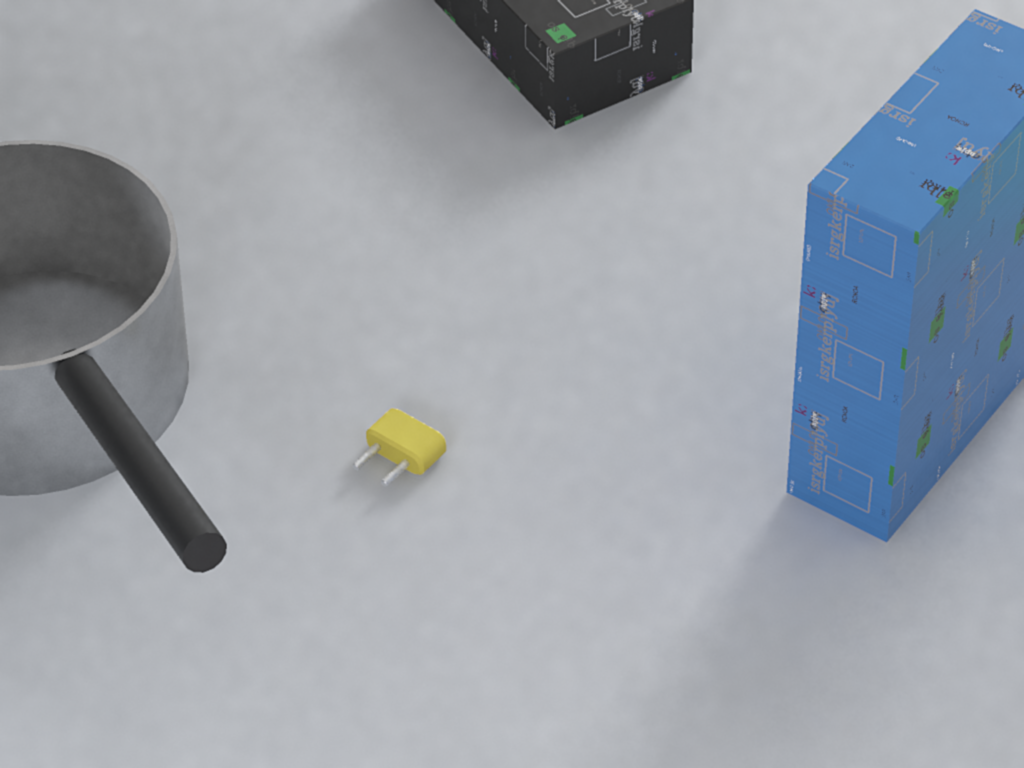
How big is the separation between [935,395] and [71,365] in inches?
16.72

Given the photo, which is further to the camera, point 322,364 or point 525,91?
point 525,91

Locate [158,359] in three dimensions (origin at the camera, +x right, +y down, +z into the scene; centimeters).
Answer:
(-18.0, -1.3, 158.4)

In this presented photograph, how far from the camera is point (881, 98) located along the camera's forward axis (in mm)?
1795

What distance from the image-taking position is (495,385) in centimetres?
164.1

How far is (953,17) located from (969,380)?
0.358 m

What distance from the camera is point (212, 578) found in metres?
1.552

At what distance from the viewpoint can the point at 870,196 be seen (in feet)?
4.670

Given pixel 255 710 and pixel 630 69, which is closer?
pixel 255 710

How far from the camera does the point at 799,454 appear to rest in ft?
5.113

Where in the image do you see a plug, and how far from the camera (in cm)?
(402, 444), 159.1 cm

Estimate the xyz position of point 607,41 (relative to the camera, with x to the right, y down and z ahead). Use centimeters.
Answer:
(5.4, -19.4, 175.7)

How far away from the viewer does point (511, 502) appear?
1584 millimetres

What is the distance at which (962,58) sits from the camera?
1.489 meters

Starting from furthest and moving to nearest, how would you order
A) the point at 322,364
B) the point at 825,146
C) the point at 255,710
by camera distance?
the point at 825,146 → the point at 322,364 → the point at 255,710

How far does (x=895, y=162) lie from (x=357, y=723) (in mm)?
369

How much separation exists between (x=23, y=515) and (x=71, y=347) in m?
0.117

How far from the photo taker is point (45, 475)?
158.4 centimetres
